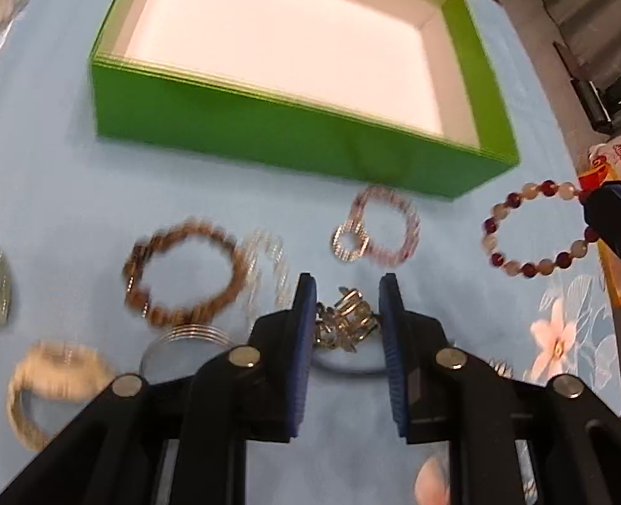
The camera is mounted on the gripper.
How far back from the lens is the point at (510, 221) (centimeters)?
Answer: Its depth is about 33.3 cm.
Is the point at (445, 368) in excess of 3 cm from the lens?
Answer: Yep.
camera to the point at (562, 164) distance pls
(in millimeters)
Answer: Approximately 416 mm.
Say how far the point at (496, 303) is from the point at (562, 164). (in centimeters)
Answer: Roughly 25.8 cm in a straight line.
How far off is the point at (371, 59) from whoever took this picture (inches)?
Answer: About 12.0 in from the camera.
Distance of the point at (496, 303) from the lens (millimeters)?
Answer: It's about 298 mm away.
